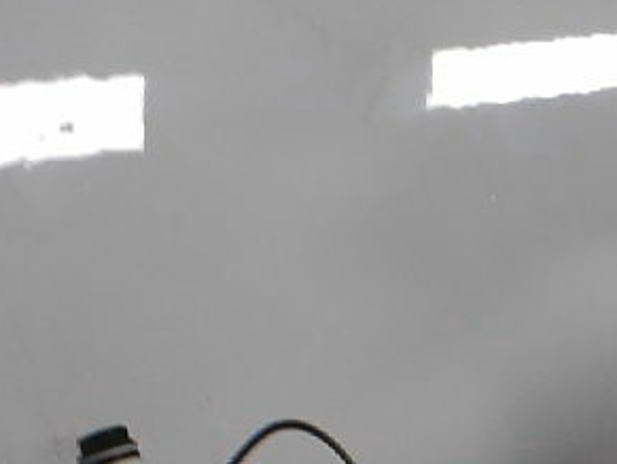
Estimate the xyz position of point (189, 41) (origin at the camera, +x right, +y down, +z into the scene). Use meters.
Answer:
(-0.039, -0.062, 0.339)

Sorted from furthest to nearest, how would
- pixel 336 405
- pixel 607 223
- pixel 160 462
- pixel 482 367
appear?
pixel 607 223, pixel 482 367, pixel 336 405, pixel 160 462

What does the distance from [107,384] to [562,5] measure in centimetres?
27.5

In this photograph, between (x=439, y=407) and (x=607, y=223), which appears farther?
(x=607, y=223)

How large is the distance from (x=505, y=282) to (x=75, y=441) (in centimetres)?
17.3

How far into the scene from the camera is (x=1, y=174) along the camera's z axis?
288 mm

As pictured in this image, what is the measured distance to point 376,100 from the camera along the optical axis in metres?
0.375

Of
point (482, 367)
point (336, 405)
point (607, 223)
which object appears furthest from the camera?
point (607, 223)

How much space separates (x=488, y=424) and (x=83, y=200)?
15.4cm

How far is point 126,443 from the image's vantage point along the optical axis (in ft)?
0.843

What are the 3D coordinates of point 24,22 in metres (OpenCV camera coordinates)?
(-0.085, -0.063, 0.310)

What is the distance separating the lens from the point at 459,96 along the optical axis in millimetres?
398

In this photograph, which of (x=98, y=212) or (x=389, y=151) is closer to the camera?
(x=98, y=212)

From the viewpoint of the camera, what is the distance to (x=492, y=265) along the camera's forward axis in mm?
376

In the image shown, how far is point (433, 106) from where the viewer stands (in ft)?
1.278

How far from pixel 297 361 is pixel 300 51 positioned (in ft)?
0.368

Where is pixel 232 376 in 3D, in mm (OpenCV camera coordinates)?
(-22, 42, 304)

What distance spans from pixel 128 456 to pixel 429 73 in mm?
202

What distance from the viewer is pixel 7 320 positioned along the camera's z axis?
0.274 meters

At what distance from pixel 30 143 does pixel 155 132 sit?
4.0 cm

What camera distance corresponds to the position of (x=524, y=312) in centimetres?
37.6

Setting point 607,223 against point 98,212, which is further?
point 607,223

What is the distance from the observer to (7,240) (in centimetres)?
28.2
